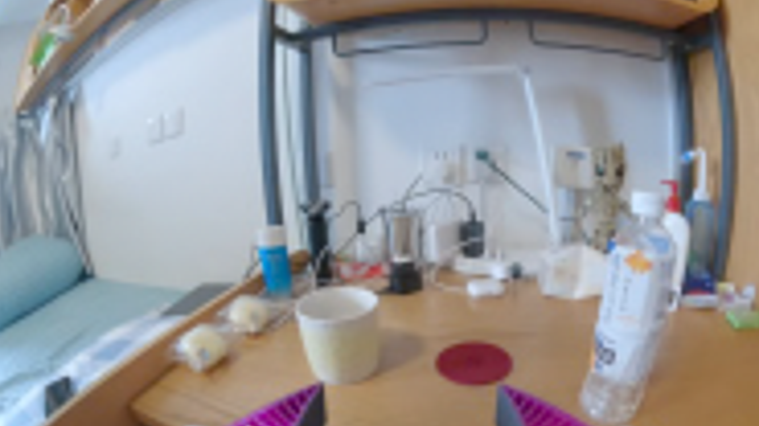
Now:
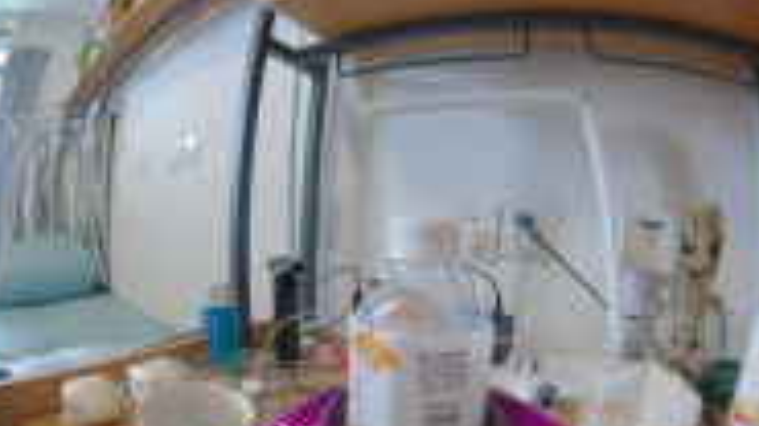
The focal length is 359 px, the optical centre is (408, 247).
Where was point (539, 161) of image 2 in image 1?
[490, 112]
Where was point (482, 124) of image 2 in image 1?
[445, 86]
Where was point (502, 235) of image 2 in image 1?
[466, 166]
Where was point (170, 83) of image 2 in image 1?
[135, 64]
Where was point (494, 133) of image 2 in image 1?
[455, 92]
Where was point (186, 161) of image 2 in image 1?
[169, 134]
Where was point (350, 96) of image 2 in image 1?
[333, 65]
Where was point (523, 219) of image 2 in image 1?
[480, 154]
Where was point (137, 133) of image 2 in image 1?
[103, 116]
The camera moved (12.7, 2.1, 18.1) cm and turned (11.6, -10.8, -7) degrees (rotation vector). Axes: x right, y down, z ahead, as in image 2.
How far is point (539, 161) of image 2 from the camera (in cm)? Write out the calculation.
In image 1: (490, 112)
Lens distortion: too large to triangulate
Depth: about 50.5 cm
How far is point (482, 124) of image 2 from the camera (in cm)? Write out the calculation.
In image 1: (445, 86)
Lens distortion: too large to triangulate
Depth: about 53.7 cm
